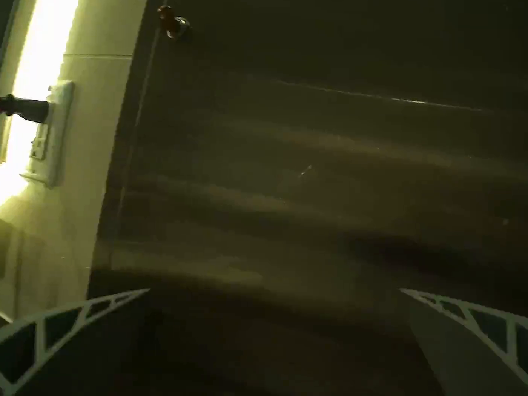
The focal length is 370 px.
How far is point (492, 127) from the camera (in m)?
0.23
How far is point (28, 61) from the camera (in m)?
0.39
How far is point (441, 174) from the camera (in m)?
0.24
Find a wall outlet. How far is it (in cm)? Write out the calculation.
Location: (43, 168)
Edge pixels: (38, 180), (70, 81)
Size in pixels = √((70 - 38)² + (180 - 81)²) = 104 px
Real size ≈ 11.7 cm
Distance = focal length · real size / size in pixels = 370 · 11.7 / 104 = 41.6 cm
